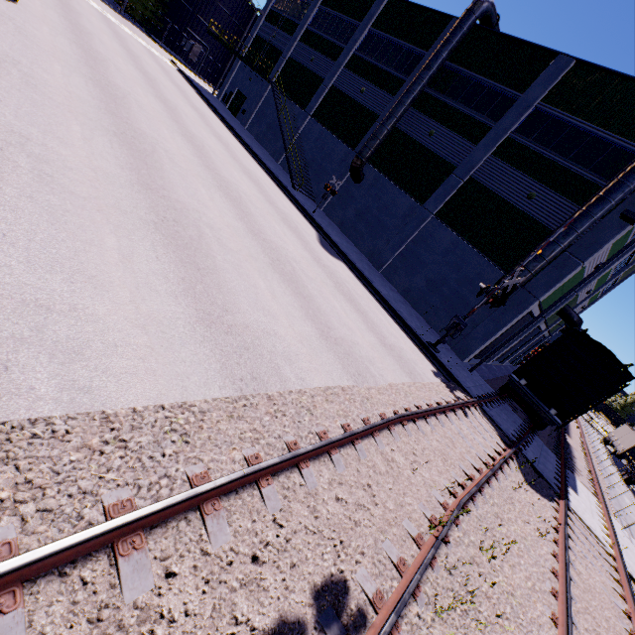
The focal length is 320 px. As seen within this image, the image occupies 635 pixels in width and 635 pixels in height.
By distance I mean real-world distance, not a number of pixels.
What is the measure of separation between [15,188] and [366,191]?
71.0 ft

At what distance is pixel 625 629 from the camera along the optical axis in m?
7.48

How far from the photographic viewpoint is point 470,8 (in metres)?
19.0

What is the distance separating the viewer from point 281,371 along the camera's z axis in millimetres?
6363

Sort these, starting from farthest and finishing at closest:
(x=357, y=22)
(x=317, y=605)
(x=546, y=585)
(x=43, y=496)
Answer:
1. (x=357, y=22)
2. (x=546, y=585)
3. (x=317, y=605)
4. (x=43, y=496)

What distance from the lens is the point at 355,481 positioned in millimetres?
5234

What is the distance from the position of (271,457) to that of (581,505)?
14.8 meters

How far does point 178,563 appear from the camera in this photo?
2.85 meters

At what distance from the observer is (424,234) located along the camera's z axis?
20.6m

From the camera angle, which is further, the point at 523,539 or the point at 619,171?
the point at 619,171

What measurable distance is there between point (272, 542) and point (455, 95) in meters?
25.8

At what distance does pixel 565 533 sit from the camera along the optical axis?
28.9 ft

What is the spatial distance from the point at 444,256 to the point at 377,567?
60.2ft

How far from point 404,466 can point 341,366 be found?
2.75 meters

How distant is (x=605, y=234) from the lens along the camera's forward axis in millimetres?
15000

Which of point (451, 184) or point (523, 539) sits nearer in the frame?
point (523, 539)

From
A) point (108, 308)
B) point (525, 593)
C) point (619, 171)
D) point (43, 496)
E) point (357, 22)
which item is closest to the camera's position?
point (43, 496)

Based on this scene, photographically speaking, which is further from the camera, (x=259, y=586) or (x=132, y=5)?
(x=132, y=5)

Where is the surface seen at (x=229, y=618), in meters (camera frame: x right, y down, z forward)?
(-0.78, 2.66, 2.81)

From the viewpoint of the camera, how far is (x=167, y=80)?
24.5m

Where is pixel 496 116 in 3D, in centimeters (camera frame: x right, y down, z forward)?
(1067, -1197, 1892)

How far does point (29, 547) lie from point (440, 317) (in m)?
19.6

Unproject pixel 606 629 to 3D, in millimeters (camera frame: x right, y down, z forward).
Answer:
(6341, 6841, 6961)
